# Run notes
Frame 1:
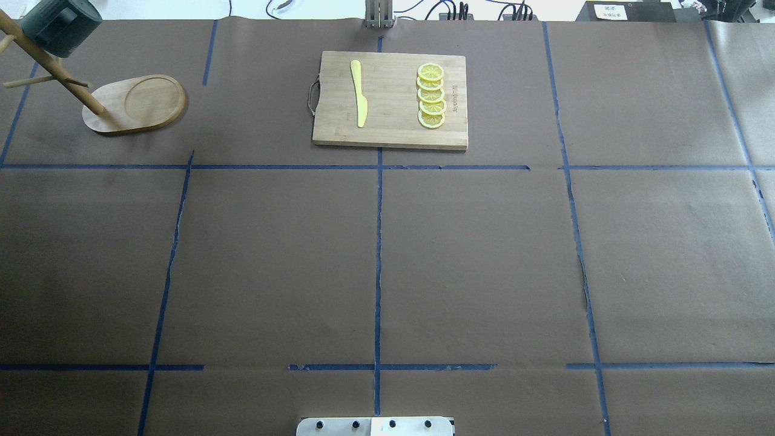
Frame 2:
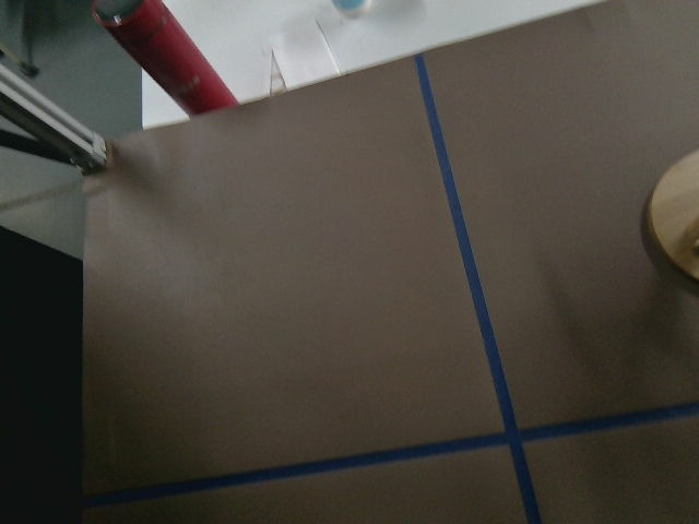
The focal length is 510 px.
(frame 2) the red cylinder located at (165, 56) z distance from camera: 58.7 cm
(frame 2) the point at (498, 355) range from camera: 41.9 cm
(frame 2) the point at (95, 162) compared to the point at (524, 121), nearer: the point at (524, 121)
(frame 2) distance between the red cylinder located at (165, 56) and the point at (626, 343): 55.9 cm
